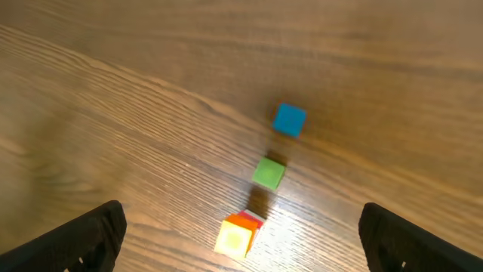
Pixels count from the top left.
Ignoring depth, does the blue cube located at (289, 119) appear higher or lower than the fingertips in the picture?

higher

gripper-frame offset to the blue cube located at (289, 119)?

0.047 meters to the right, 0.030 meters down, 0.161 meters forward

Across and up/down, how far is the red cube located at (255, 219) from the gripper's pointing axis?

0.013 meters to the right, 0.110 meters down

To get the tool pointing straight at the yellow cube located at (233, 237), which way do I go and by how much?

0.007 meters to the left, 0.097 meters down

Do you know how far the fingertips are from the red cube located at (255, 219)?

0.151 meters

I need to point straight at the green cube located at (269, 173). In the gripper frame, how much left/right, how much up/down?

0.026 meters to the right, 0.076 meters down

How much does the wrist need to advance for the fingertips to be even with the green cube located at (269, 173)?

0.132 meters

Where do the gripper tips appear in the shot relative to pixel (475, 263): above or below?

above

